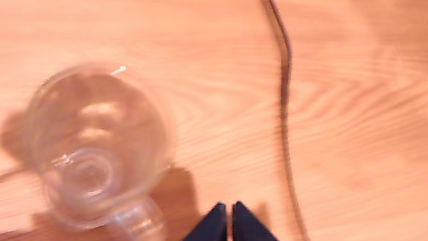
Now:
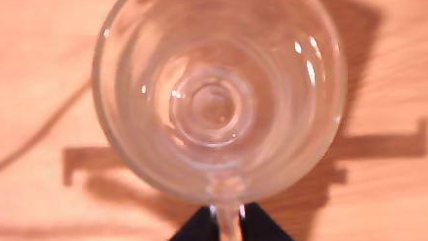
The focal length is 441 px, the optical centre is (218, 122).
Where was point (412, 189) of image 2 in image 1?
hidden
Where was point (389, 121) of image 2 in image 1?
[224, 186]
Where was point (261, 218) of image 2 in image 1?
on the gripper
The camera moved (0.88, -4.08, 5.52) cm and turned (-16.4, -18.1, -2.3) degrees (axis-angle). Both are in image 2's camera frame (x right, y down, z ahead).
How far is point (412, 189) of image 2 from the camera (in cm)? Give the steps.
In image 1: hidden, so can't triangulate
Depth ≈ 24.1 cm
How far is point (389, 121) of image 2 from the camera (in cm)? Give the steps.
In image 1: (224, 186)
Lens distortion: small
Without the rotation = (224, 186) rotated by (16.4, 18.1, 2.3) degrees = (370, 61)
Shift in y = 61 - 121 = -60 px
Pixels from centre = 61 - 122 = -61 px
Depth = (focal length × move down - pixels from centre × move ahead) / shift = (441 × (-4.08) - (-61) × 5.52) / (-60) = (-1799.28 - (-336.72)) / (-60) = -1462.56 / (-60) = 24.4 cm
